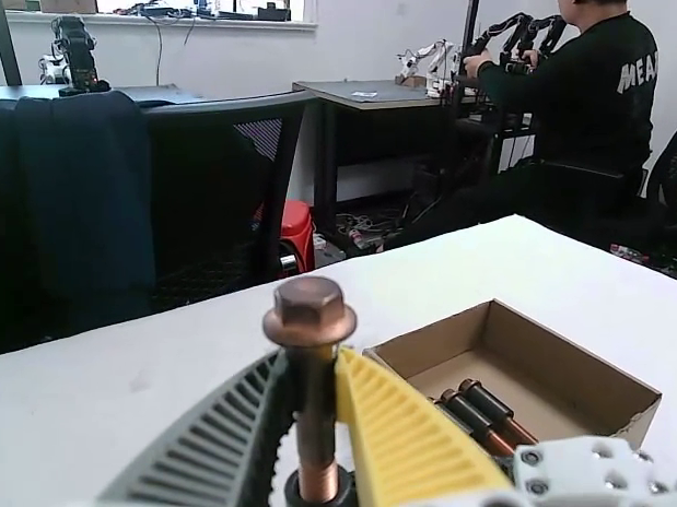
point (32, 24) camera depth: 185 cm
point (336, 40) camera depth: 253 cm
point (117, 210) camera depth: 63 cm
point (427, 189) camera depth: 254 cm
